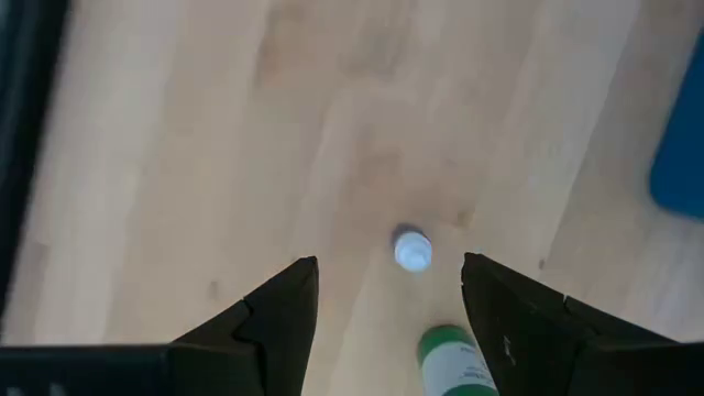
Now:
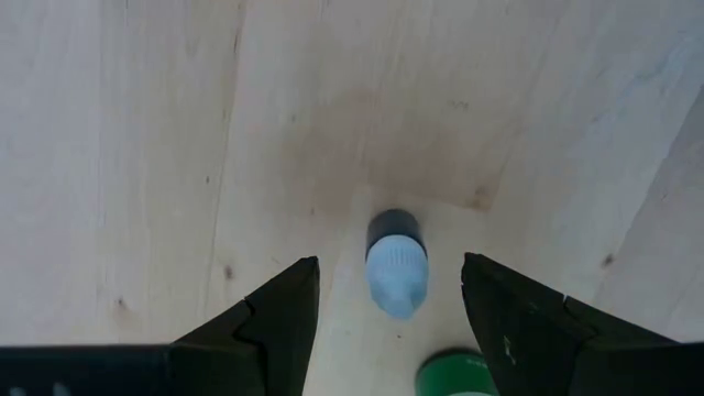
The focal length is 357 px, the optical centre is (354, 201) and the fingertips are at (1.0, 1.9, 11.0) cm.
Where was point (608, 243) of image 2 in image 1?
[541, 250]
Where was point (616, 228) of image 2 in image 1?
[544, 240]
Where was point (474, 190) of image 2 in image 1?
[457, 214]
